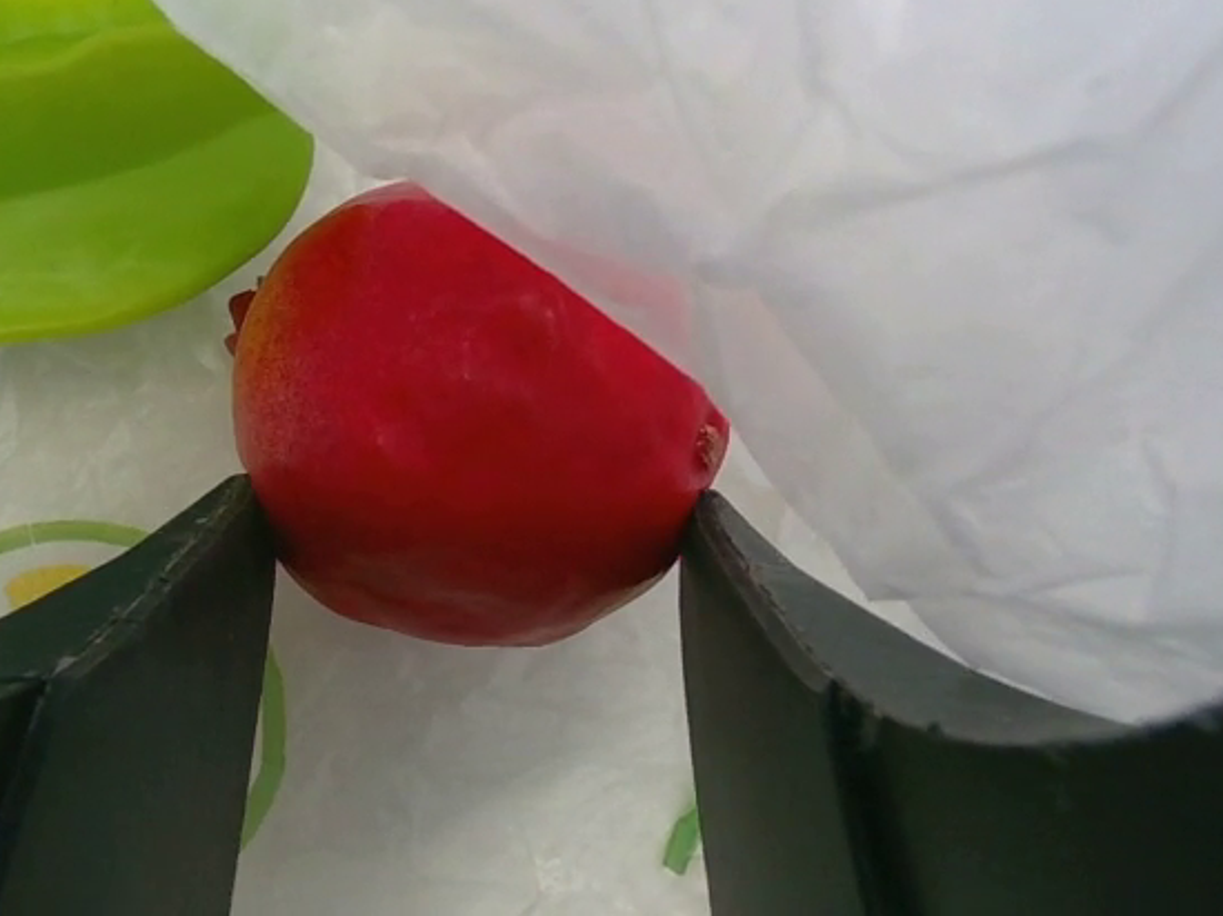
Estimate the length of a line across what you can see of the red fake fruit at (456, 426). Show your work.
True size ~ 5.6 cm
Opposite edges: (324, 606), (562, 284)
Size in the image = sqrt((562 - 324)**2 + (606 - 284)**2) = 400 px
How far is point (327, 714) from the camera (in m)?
0.173
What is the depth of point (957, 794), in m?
0.052
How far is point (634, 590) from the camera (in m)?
0.134
